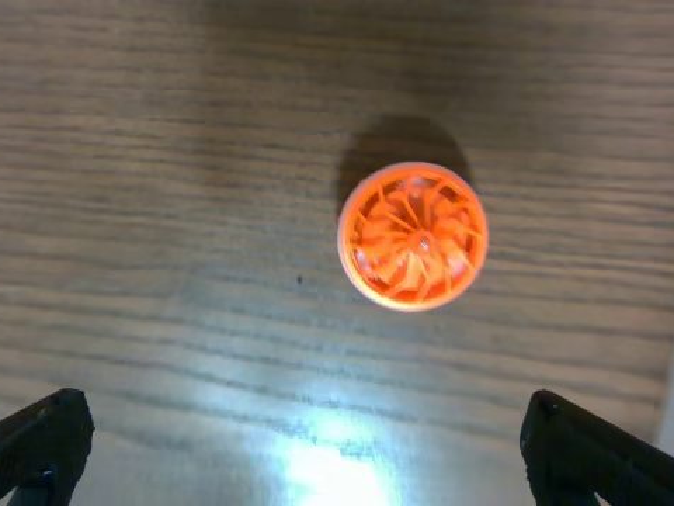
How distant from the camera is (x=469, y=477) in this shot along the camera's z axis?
20.7cm

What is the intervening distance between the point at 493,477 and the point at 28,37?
264mm

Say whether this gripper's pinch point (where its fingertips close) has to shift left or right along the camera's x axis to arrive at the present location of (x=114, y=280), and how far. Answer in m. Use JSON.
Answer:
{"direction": "left", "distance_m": 0.084}

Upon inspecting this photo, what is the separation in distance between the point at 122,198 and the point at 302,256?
0.249ft

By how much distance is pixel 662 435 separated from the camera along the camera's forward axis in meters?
0.205

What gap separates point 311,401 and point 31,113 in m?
0.163

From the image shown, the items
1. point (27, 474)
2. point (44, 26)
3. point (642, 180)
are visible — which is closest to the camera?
point (27, 474)

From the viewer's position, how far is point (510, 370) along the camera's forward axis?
19.8 centimetres

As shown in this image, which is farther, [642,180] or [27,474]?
[642,180]

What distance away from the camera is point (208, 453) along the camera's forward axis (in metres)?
0.198

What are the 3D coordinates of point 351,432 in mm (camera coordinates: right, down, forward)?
(6, 78, 200)

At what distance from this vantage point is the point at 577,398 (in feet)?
0.664

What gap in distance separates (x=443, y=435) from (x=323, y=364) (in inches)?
2.42

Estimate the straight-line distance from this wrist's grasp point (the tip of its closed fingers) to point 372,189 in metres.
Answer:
0.088

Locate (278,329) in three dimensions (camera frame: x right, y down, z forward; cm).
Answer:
(-2.5, 3.2, 19.0)

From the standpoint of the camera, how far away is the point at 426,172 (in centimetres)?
15.9

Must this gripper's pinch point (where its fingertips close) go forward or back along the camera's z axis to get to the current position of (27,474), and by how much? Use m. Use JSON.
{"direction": "back", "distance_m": 0.021}

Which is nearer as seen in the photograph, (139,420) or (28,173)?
(28,173)

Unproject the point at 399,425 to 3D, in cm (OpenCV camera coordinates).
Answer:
(2.7, 7.5, 20.1)

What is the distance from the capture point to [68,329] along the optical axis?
0.184 meters

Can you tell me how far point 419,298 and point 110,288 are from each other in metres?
0.125

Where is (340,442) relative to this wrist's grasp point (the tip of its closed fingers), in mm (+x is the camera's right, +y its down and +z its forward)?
(10, 49, 106)

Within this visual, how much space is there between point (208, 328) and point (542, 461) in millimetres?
133

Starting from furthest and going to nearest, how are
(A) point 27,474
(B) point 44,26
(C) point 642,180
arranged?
(C) point 642,180, (B) point 44,26, (A) point 27,474

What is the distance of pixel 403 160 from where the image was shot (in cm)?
18.0

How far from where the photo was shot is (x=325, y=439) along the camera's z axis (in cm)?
20.0
